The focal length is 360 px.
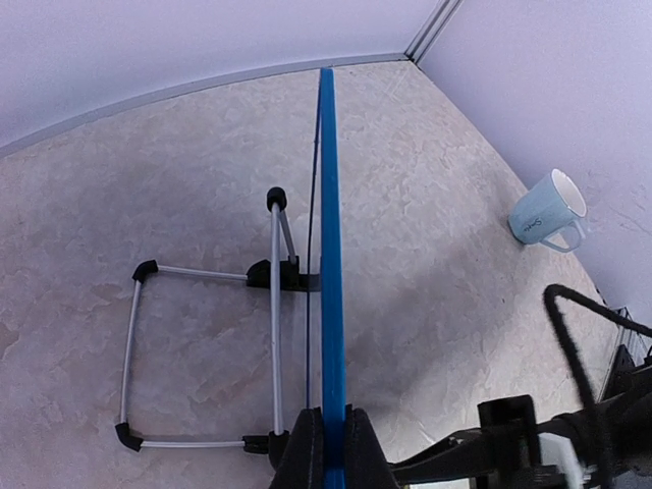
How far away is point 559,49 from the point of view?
0.500 m

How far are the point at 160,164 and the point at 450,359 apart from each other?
1.219ft

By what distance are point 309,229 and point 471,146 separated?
0.396 m

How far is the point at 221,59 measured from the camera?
0.440m

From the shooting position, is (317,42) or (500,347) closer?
(500,347)

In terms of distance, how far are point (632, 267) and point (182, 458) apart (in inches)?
31.98

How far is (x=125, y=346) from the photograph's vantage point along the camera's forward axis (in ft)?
0.826

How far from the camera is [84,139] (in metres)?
0.318

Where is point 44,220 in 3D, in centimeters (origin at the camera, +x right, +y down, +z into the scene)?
(-26.5, -2.3, 26.5)

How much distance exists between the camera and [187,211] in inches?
13.00

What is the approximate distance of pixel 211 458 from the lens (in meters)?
0.237

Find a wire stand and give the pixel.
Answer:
(205, 326)

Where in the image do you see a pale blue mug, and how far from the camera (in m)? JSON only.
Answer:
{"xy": [545, 210], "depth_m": 0.451}

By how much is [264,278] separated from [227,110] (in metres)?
0.226

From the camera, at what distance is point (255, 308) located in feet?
1.024

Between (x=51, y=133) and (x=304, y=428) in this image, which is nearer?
(x=304, y=428)

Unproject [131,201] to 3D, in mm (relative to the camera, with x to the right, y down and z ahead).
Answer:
(-188, -42, 311)

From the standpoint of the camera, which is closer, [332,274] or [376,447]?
[376,447]

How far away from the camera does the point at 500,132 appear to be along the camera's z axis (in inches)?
26.61
